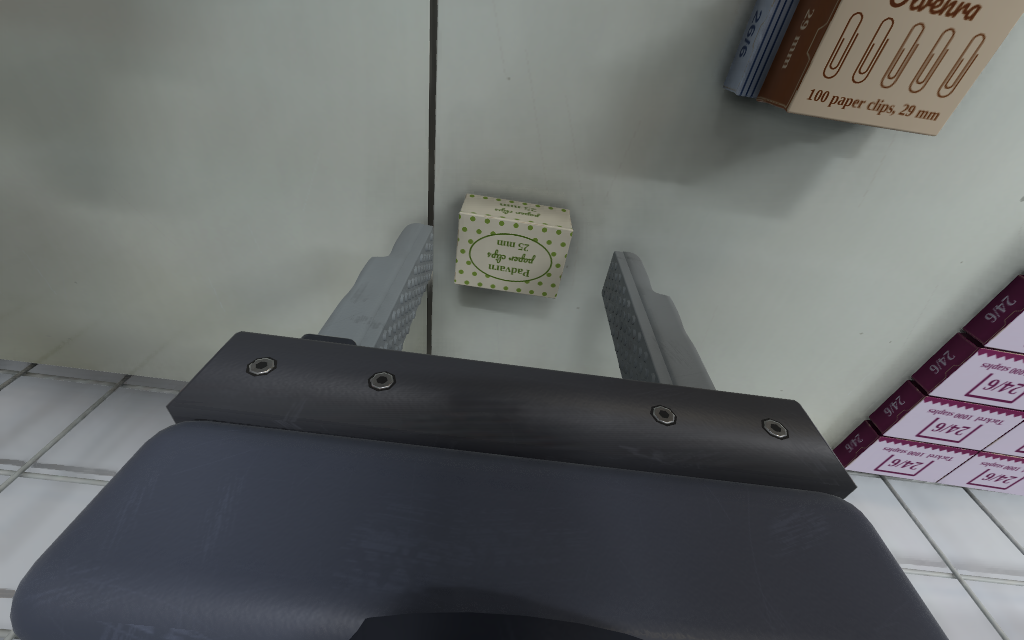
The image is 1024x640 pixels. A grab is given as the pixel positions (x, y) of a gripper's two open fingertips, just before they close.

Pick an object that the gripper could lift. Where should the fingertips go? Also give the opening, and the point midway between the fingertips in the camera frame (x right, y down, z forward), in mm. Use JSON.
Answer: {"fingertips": [[473, 307], [535, 147]], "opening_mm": 84, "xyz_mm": [-5, -38, 187]}

